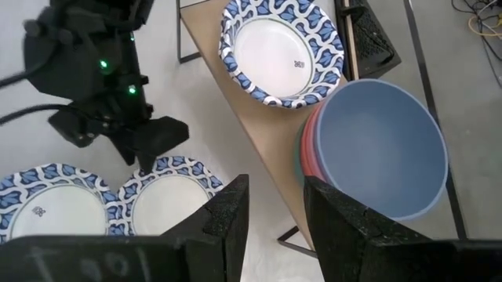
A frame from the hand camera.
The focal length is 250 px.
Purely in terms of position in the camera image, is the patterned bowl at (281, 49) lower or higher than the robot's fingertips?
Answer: Higher.
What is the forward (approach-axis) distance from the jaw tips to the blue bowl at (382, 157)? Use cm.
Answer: Roughly 18 cm.
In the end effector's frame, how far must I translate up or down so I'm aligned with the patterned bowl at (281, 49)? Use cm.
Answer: Up 5 cm.
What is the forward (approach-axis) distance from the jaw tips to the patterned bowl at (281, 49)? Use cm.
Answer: Roughly 32 cm.
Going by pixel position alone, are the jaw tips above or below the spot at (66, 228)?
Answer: Above.
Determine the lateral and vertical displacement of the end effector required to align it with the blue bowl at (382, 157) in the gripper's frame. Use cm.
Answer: Right 14 cm and down 7 cm.
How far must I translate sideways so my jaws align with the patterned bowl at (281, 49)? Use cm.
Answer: Right 3 cm.
